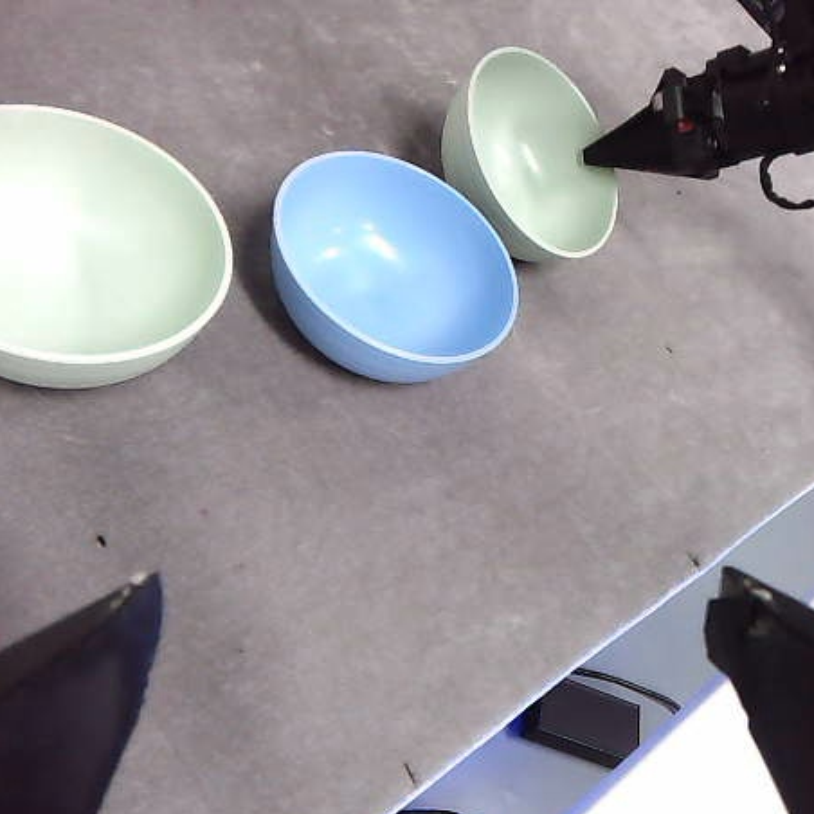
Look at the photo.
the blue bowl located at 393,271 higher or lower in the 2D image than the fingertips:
Higher.
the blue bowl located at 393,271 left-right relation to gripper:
Left.
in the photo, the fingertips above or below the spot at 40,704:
Above.
